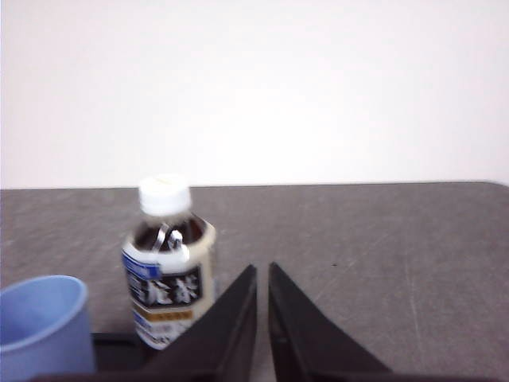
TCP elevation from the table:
8.4 inches
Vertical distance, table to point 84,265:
0.0 inches
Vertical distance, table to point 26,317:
3.2 inches
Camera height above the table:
11.4 inches
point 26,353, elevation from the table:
4.0 inches
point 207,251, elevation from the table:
6.4 inches
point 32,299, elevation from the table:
3.7 inches
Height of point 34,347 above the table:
4.1 inches
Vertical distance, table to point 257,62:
9.6 inches
